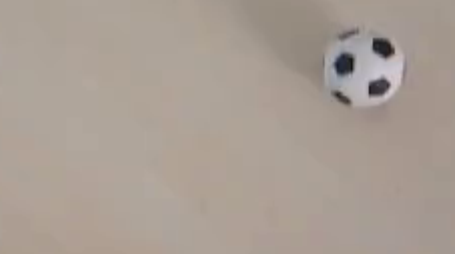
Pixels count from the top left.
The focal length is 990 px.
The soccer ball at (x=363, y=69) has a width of 3.4 cm.
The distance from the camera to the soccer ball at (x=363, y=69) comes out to 44.2 cm.
